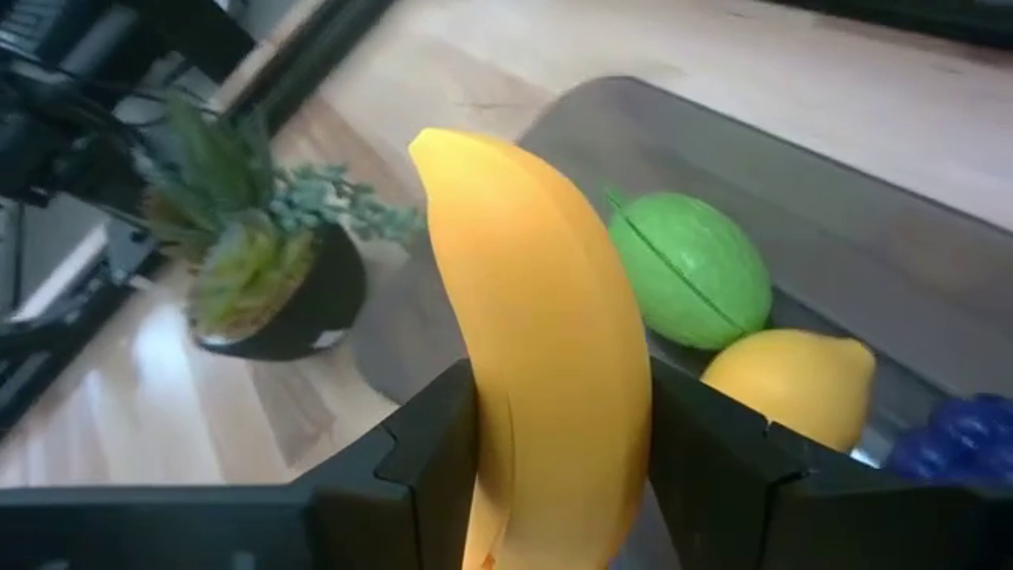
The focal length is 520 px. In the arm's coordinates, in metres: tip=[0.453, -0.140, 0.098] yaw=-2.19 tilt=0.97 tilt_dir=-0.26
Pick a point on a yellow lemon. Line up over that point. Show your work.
Yellow lemon: pixel (790, 388)
Spot straight below the gripper: (557, 376)
Error right in the image ≈ 0.046 m
Error up in the image ≈ 0.011 m (measured parallel to the ground, though from here the point appears below the landing spot)
Image right, in the arm's axes = (cos(yaw), sin(yaw)) = (cos(-2.19), sin(-2.19)) = (-0.580, -0.814)
Image up, in the arm's axes = (-sin(yaw), cos(yaw)) = (0.814, -0.580)
Move = error right × image right + error up × image up = 0.046 × (-0.580, -0.814) + 0.011 × (0.814, -0.580) = (-0.018, -0.044) m
Goal = tip + move = (0.453, -0.140) + (-0.018, -0.044) = (0.435, -0.184) m
Length of the move = √((-0.018)² + (-0.044)²) = 0.048 m
Lined up to begin with (within 0.02 m)? 0.048 ≥ 0.02, so no
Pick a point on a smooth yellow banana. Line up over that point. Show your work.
Smooth yellow banana: pixel (545, 380)
Spot straight below the gripper: (557, 376)
Error right in the image ≈ 0.007 m (measured parallel to the ground, though from here the point appears left of the landing spot)
Error up in the image ≈ -0.010 m
Image right, in the arm's axes = (cos(yaw), sin(yaw)) = (cos(-2.19), sin(-2.19)) = (-0.580, -0.814)
Image up, in the arm's axes = (-sin(yaw), cos(yaw)) = (0.814, -0.580)
Move = error right × image right + error up × image up = 0.007 × (-0.580, -0.814) + (-0.010) × (0.814, -0.580) = (-0.012, 0.000) m
Goal = tip + move = (0.453, -0.140) + (-0.012, 0.000) = (0.441, -0.140) m
Length of the move = √((-0.012)² + 0.000²) = 0.012 m
Lined up to begin with (within 0.02 m)? 0.012 < 0.02, so yes
